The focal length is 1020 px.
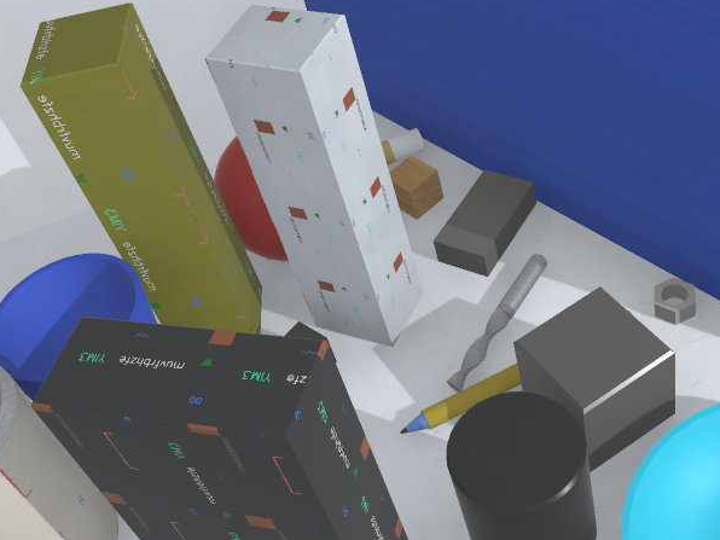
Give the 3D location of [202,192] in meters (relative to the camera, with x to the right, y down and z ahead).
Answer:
(-0.075, -0.037, 0.488)

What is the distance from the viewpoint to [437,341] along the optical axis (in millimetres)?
517

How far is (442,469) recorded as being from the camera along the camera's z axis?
1.534ft

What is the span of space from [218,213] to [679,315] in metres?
0.231

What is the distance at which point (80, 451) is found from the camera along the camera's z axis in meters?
0.343

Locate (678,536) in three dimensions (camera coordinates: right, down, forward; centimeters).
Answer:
(12.9, 10.8, 41.0)

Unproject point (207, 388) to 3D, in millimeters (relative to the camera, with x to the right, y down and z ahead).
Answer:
(-47, 36, 314)

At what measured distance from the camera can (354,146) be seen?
443 millimetres

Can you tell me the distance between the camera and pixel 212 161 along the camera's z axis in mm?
1004

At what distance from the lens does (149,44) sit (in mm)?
448

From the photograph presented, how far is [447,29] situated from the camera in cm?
52.7

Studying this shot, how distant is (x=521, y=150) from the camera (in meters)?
0.546

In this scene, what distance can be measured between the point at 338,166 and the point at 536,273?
0.464 feet

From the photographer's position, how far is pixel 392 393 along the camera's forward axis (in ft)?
1.649

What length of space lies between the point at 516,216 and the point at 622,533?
20.2 centimetres
